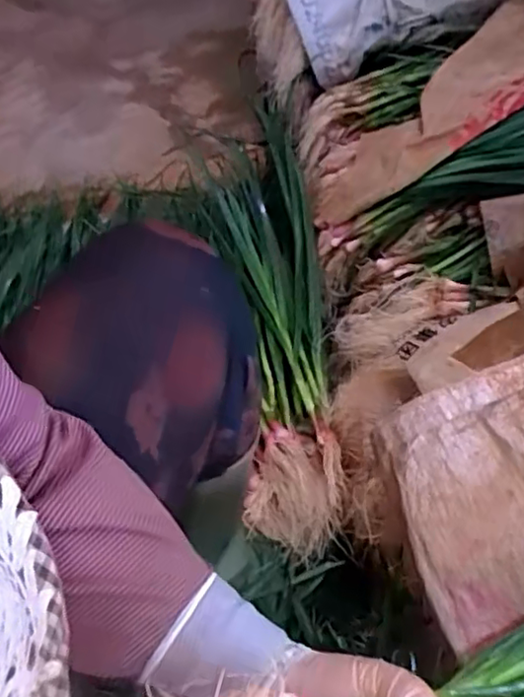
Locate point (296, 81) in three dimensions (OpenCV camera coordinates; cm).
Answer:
(4.9, -36.7, 89.7)

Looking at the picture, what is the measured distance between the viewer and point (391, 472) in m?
0.424

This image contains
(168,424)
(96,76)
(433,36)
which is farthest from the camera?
(96,76)

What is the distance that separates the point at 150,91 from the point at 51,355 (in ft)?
3.890

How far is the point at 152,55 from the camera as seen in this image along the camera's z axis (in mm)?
1437

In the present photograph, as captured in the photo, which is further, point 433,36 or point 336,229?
point 433,36

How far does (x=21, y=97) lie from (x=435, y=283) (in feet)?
3.659

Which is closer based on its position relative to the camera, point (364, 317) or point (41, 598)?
point (41, 598)

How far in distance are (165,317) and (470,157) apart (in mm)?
451

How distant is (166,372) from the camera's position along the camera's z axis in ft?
1.183

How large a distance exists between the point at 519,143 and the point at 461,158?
0.193 ft

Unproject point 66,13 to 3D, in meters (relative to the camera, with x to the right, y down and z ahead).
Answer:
(-0.464, -0.798, 1.596)

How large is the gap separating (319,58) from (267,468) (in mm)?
556

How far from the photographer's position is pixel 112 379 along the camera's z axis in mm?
369

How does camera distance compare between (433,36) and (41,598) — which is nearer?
(41,598)

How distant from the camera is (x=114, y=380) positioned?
369 mm

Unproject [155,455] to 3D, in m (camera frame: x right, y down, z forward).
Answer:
(-0.062, 0.063, 0.366)

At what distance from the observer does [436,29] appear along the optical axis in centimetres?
83.3

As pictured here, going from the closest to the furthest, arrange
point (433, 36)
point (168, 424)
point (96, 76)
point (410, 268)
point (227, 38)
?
1. point (168, 424)
2. point (410, 268)
3. point (433, 36)
4. point (227, 38)
5. point (96, 76)

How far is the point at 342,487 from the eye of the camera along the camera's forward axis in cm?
60.2

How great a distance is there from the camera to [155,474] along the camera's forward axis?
36.6 centimetres

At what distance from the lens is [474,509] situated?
383mm

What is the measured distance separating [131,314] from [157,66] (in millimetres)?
1230
